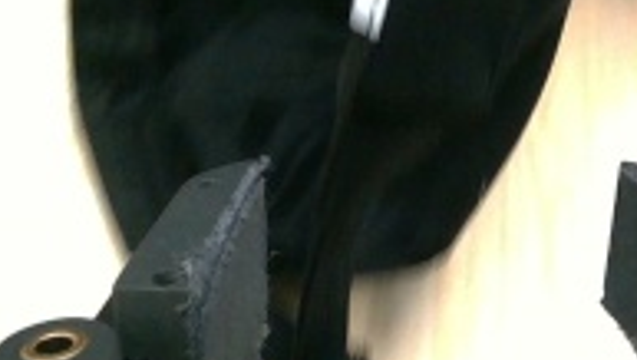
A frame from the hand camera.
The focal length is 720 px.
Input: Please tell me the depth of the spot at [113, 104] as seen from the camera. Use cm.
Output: I'd say 22.8 centimeters.
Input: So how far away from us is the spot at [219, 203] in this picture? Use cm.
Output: Its depth is about 9.0 centimeters.
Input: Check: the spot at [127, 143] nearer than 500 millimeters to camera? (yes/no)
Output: yes
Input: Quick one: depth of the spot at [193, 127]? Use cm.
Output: Roughly 22.3 centimeters from the viewpoint.
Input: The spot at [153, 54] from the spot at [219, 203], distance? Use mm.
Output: That's roughly 152 millimeters.
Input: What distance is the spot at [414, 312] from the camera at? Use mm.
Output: Its depth is about 233 millimeters.
